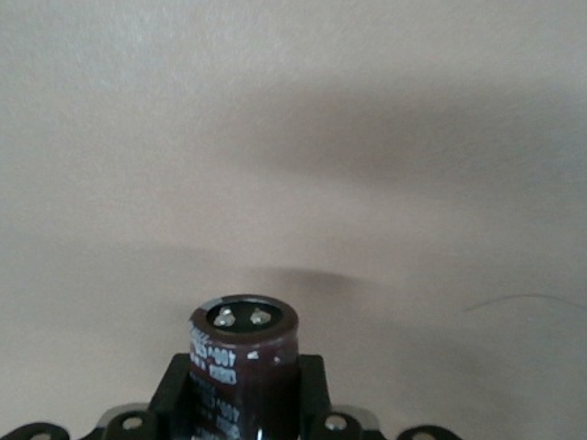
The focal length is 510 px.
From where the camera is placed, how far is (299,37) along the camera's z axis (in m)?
0.172

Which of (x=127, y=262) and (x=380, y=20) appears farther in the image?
(x=127, y=262)

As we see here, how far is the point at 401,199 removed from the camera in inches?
7.15

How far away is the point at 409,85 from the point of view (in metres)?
0.172

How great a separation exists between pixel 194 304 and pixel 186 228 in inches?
1.22

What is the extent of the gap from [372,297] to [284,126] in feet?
0.234

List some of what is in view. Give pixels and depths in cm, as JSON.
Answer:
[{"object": "dark brown capacitor", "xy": [241, 389], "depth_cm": 13.1}]

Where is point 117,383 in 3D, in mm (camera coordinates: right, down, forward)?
(-74, 69, 212)

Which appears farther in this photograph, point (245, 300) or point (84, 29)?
point (84, 29)

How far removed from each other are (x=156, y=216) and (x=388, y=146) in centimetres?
9.0

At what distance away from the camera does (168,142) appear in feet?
0.608

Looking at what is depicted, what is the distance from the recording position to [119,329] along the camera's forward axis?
8.11 inches

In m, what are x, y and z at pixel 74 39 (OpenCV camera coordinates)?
(-0.080, -0.065, 0.180)

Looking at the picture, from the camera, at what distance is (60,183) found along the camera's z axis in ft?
0.635

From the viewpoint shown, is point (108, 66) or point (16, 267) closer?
point (108, 66)

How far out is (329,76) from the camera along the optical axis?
17.4 centimetres

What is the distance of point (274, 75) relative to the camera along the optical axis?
176 millimetres

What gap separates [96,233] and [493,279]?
0.151 metres
